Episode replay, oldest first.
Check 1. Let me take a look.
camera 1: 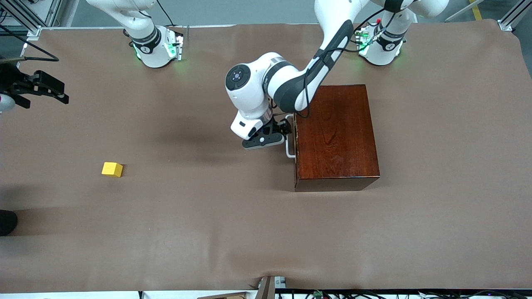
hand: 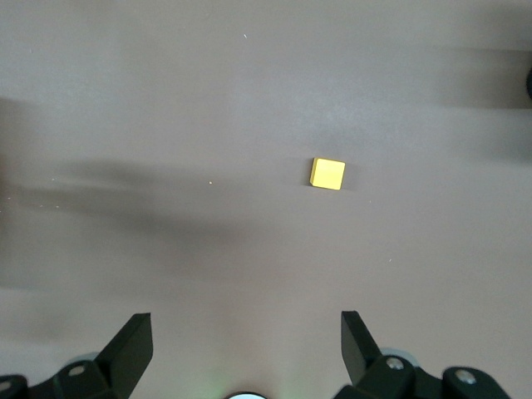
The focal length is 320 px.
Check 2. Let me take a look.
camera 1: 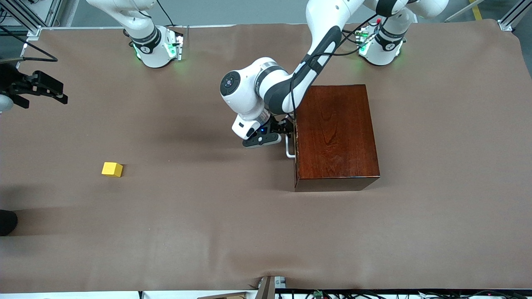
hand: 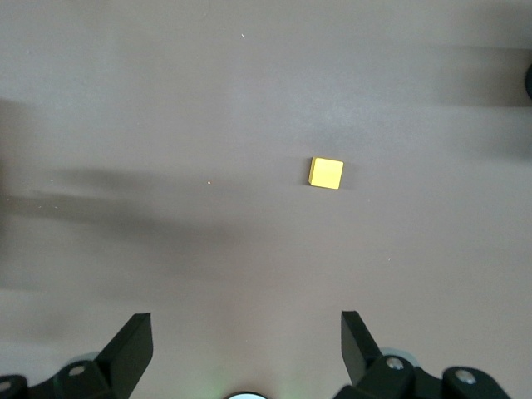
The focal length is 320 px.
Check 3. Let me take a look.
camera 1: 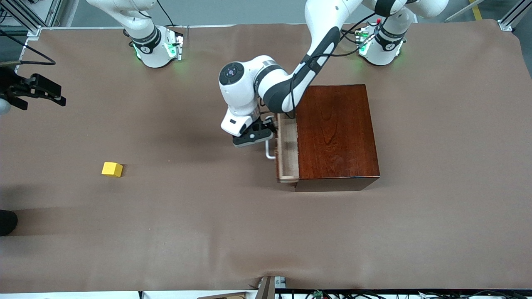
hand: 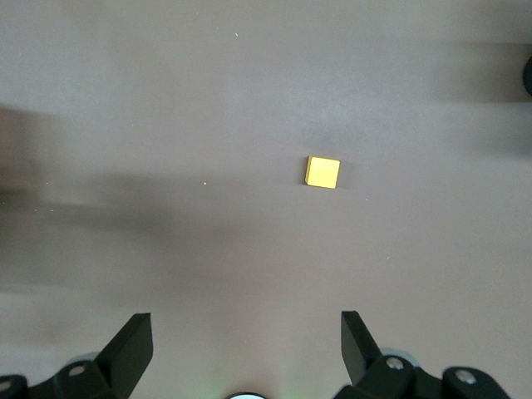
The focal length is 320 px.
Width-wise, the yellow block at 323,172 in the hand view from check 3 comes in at 6cm.
